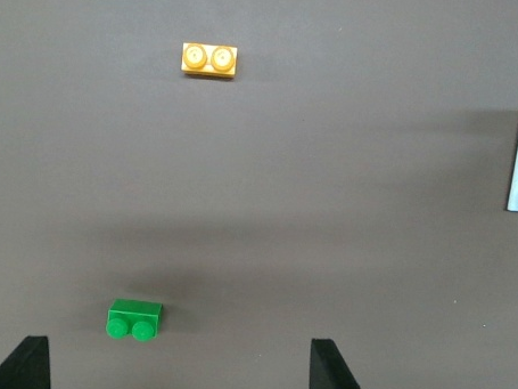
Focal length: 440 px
Operator: Which of the yellow block at (210, 61) or the green brick at (131, 317) survives longer if the picture is cropped upward from its bottom?
Robot: the yellow block
Operator: If I nudge the yellow block at (210, 61) closer to the green brick at (131, 317), which way does it travel in the photo, right or left?
Robot: left
Operator: Measuring each object's horizontal distance from the right edge of the image, which is farther, the green brick at (131, 317) or the yellow block at (210, 61)?
Robot: the green brick
